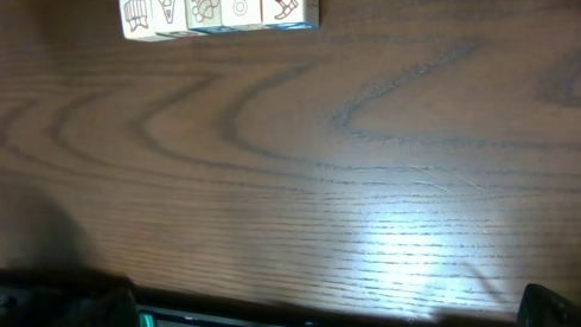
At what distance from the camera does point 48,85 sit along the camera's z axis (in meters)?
0.40

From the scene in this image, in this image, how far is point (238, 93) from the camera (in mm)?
310

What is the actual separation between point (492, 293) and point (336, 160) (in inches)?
5.72

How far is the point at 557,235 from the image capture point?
0.23 m

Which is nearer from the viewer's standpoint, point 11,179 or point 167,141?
point 167,141

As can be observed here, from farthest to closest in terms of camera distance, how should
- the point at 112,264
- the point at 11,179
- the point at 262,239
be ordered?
the point at 11,179, the point at 112,264, the point at 262,239

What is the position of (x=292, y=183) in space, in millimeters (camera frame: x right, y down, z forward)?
(2, 16, 305)

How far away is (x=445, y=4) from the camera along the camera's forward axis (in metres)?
0.23

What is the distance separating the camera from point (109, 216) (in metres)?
0.40

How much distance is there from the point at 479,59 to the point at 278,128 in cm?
14.9

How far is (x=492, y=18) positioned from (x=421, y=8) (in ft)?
0.14

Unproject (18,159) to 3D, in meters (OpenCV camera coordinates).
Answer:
(-0.298, -0.004, 0.444)

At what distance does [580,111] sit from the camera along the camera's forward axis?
214mm

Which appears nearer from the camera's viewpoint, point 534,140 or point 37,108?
point 534,140

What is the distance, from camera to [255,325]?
341mm

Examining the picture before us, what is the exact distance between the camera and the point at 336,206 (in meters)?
0.29

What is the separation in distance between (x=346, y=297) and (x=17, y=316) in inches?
14.45

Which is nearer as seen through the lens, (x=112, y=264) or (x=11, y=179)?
(x=112, y=264)

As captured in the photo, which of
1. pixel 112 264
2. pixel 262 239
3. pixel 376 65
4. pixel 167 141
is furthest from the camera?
pixel 112 264

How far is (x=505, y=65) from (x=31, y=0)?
416 mm

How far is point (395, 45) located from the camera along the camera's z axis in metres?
0.25

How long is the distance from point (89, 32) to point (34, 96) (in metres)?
0.10

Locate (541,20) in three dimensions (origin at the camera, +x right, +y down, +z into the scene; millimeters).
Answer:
(146, -83, 215)
